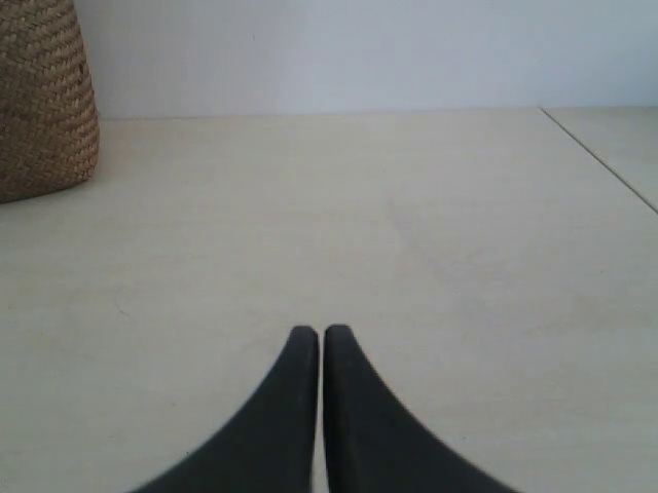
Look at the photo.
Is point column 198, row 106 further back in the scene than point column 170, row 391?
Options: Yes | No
Yes
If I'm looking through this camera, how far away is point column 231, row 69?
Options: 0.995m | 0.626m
0.626m
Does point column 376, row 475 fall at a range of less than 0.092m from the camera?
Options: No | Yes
Yes
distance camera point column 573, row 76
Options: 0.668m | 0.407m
0.668m
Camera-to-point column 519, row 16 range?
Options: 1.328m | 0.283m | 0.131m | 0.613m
0.613m
